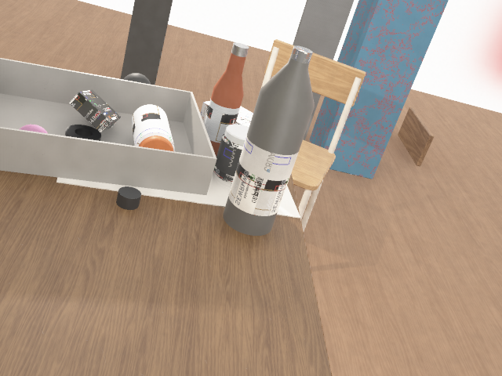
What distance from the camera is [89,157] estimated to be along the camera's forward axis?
0.985 m

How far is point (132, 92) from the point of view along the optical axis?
1.254 meters

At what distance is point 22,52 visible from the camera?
397.3 centimetres

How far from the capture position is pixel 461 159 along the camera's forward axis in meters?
4.523

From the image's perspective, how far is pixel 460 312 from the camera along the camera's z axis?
8.910 ft

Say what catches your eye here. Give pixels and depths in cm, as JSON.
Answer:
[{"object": "box", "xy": [95, 110], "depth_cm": 110.4}]

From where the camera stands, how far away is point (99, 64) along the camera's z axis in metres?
4.161

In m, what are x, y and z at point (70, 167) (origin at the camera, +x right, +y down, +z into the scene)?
(-0.296, -0.034, 0.987)

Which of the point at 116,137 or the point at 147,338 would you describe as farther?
the point at 116,137

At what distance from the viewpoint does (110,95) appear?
1246mm

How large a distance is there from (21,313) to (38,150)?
1.079 feet

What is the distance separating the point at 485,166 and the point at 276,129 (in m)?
4.014

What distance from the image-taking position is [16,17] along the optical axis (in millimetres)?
4533

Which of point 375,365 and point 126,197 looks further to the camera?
point 375,365

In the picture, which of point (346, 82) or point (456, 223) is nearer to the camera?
point (346, 82)

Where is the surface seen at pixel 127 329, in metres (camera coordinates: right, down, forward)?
(-0.152, 0.174, 0.740)

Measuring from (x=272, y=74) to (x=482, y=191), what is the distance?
2.111m

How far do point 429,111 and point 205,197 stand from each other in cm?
470.2
